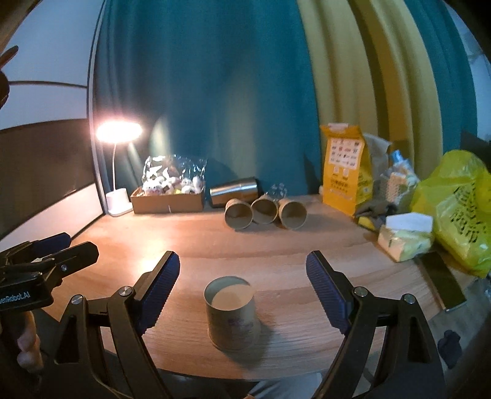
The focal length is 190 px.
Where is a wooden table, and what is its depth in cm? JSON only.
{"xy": [307, 245], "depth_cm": 39.7}
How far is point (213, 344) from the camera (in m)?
0.192
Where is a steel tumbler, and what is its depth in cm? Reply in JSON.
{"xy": [235, 190], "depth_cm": 61.0}
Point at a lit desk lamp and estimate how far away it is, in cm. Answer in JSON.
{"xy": [118, 196], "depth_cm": 59.9}
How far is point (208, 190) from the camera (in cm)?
69.4
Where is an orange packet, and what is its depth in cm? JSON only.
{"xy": [345, 169], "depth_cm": 48.7}
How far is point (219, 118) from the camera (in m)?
0.617
